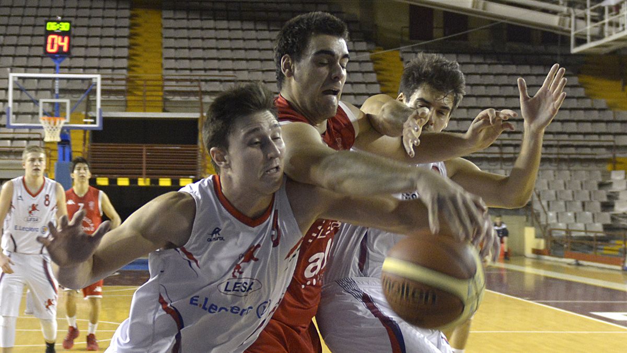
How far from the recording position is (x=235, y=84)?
8.49 feet

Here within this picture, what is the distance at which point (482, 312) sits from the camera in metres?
8.39

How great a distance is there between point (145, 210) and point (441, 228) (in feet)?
3.13

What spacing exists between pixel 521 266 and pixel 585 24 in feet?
24.4

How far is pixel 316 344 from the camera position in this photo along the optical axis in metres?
2.95

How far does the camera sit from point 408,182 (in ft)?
5.96

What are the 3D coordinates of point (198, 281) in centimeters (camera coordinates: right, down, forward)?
(-38, 35, 223)

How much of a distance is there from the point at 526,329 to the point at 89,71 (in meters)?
13.8

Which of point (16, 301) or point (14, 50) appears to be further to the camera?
point (14, 50)

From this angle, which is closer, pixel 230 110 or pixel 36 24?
pixel 230 110

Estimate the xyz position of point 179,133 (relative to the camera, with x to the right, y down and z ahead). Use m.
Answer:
(-3.21, -1.02, 16.12)

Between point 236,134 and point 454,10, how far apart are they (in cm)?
1745

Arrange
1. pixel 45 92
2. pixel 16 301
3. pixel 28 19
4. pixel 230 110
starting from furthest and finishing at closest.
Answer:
pixel 28 19, pixel 45 92, pixel 16 301, pixel 230 110

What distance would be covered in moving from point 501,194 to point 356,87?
49.3ft

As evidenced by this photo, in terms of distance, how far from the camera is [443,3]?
18328 millimetres

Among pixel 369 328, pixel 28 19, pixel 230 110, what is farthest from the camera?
pixel 28 19

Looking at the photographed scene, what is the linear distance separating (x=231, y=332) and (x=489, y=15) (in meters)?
17.9

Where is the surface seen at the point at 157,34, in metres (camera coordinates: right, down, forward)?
(-4.51, -4.11, 19.50)

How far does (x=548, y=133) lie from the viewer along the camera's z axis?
17906 mm

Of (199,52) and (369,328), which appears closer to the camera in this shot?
(369,328)

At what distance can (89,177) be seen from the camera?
7.08 metres

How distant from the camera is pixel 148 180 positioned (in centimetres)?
1348

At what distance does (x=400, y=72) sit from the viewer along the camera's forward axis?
1925 centimetres
